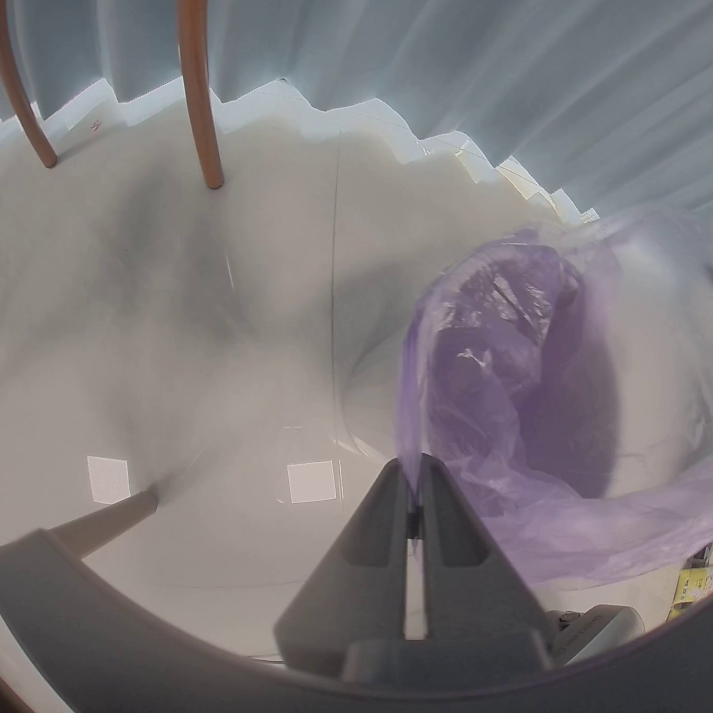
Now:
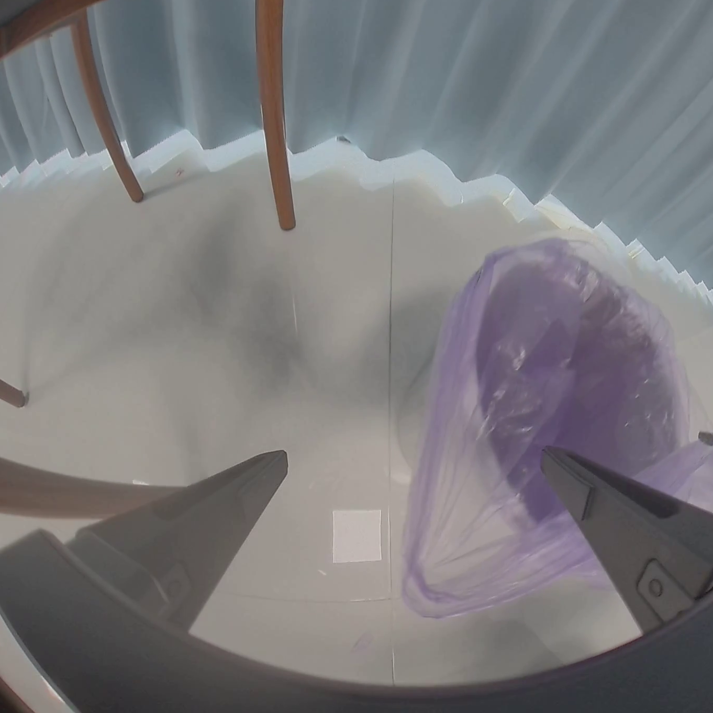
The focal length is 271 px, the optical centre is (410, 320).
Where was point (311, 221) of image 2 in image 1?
[243, 178]
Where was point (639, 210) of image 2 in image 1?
[600, 182]
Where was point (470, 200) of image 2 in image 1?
[426, 157]
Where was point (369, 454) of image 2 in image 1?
[316, 434]
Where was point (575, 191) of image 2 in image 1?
[537, 155]
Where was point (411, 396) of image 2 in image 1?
[356, 372]
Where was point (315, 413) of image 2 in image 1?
[258, 397]
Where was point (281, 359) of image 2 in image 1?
[217, 342]
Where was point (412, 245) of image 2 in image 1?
[359, 206]
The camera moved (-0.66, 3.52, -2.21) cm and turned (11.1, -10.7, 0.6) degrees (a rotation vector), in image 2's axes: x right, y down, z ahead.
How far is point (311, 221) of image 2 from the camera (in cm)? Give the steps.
Same point in image 1: (243, 178)
Lens distortion: too large to triangulate
Depth: about 45.3 cm
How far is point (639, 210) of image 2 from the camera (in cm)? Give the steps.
Same point in image 1: (600, 182)
Lens distortion: too large to triangulate
Depth: about 63.3 cm
